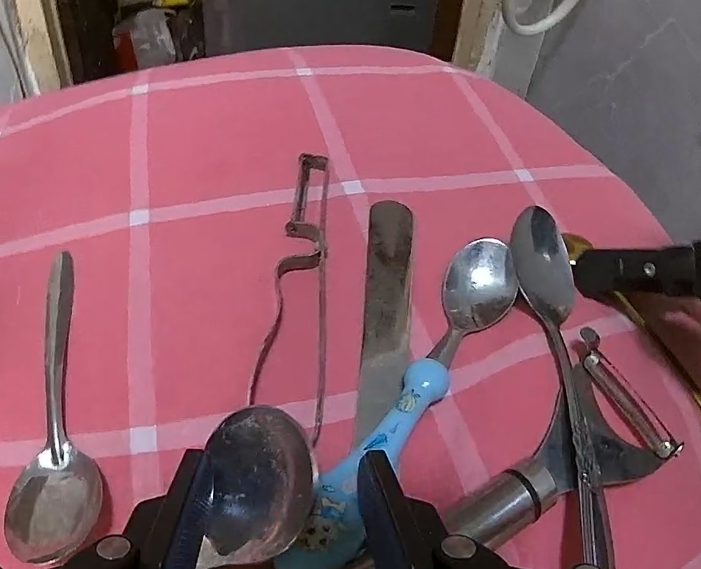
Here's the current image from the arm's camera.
Question: Camera-to-surface at 262,205 range (centimeters)?
Answer: 20.5

Question: Give the depth of the surface at 545,375 relative to the camera. (Unit: centimeters)
Answer: 15.5

Question: Which is nearer to the camera, would you say: the surface at 550,29 or the surface at 160,405?
Answer: surface at 160,405

Question: Judge whether the surface at 250,24 lies more than 150 centimetres away from the camera. Answer yes or no.
Answer: no

